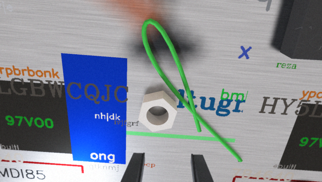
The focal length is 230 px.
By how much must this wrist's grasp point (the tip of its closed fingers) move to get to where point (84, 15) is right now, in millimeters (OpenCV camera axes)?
(-67, -103, 49)

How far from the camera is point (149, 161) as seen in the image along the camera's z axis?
25.1 cm

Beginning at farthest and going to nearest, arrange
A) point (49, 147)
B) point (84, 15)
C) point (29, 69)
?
point (49, 147), point (29, 69), point (84, 15)

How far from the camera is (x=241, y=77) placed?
20.8cm

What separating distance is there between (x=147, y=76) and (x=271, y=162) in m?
0.167

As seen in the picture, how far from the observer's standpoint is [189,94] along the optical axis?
21.1cm

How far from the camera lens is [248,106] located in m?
0.220

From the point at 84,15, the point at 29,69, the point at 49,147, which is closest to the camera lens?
the point at 84,15

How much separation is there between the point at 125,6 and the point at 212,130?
14.2 cm

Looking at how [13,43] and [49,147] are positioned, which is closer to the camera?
[13,43]

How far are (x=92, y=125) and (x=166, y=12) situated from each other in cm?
13.3

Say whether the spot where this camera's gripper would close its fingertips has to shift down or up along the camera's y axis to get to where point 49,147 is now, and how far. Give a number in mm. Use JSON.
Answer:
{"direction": "down", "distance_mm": 21}

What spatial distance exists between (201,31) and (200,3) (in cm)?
2.3

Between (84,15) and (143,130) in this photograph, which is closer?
(84,15)

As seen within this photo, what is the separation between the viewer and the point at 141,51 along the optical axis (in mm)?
199

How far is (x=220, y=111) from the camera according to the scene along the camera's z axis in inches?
8.78

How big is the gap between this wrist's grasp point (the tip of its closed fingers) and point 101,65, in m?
0.109

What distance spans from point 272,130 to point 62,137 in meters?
0.218

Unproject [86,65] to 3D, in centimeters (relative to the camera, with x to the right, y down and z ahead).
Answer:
(-6.7, -2.3, 20.5)

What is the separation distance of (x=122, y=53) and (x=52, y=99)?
0.277 feet

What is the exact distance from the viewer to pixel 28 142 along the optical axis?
9.53 inches

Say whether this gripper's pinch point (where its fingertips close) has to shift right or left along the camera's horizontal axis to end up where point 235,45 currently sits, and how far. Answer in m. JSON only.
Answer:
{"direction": "right", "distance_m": 0.060}

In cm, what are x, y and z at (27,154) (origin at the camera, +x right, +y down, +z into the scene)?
(-14.8, 7.1, 25.0)

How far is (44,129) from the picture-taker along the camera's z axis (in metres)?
0.235

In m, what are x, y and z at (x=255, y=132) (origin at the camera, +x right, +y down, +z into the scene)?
(0.097, 0.043, 0.233)

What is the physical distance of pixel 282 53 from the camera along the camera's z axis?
191mm
